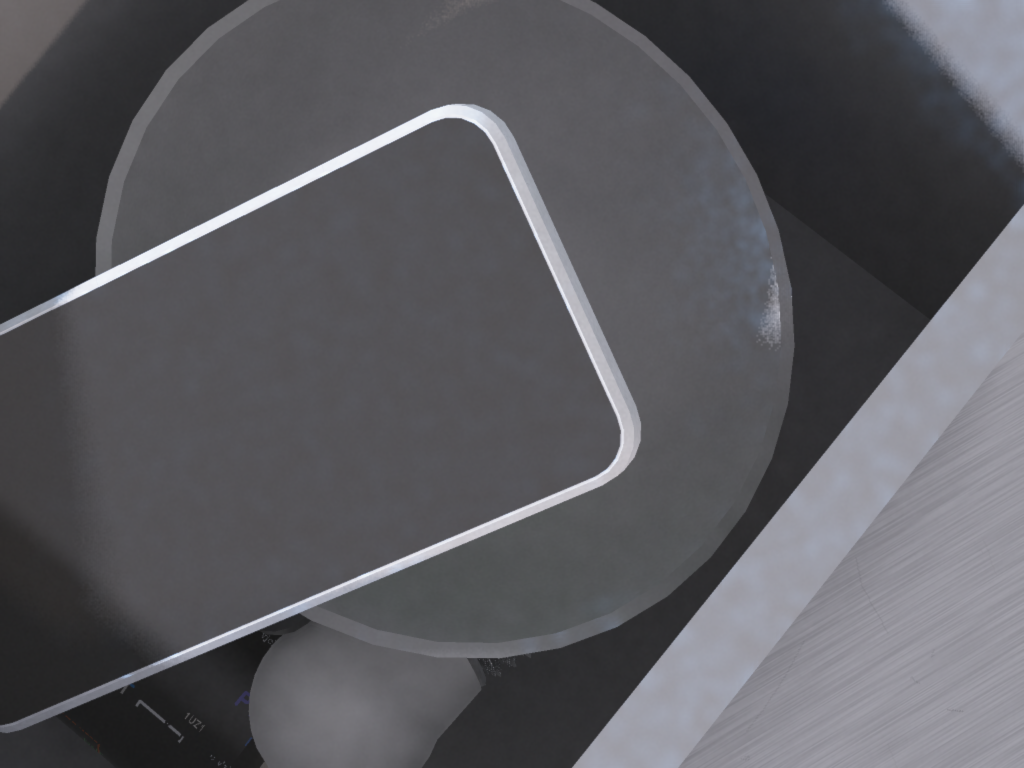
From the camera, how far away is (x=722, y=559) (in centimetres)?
61.0

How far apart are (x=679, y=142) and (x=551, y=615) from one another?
0.109 metres

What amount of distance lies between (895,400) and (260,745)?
180mm

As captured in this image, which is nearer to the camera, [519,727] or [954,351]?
[954,351]

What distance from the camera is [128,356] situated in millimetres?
423

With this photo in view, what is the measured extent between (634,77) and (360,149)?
0.108 metres

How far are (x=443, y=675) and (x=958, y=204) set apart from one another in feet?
0.557

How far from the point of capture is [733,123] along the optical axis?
609 millimetres

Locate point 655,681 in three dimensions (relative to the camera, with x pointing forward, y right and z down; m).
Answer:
(0.385, 0.024, 0.050)

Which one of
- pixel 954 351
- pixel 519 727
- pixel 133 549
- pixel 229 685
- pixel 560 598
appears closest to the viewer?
pixel 954 351

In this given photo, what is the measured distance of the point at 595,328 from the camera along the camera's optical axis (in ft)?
1.313

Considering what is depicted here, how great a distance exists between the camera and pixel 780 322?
0.485 m

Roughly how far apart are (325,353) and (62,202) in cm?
13.5

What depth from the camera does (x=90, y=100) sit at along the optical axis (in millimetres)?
497

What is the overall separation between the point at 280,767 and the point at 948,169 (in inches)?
8.17

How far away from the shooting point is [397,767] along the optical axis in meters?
0.501

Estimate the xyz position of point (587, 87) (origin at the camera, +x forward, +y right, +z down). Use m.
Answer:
(0.499, 0.016, -0.065)

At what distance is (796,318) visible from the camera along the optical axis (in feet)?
2.055

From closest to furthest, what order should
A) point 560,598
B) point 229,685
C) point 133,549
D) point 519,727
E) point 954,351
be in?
1. point 954,351
2. point 133,549
3. point 560,598
4. point 229,685
5. point 519,727

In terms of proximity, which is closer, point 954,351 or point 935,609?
point 954,351

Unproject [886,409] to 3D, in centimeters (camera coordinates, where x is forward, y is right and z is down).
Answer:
(39.7, 6.5, 0.4)

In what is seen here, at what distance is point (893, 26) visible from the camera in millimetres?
498

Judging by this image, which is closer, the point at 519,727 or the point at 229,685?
the point at 229,685
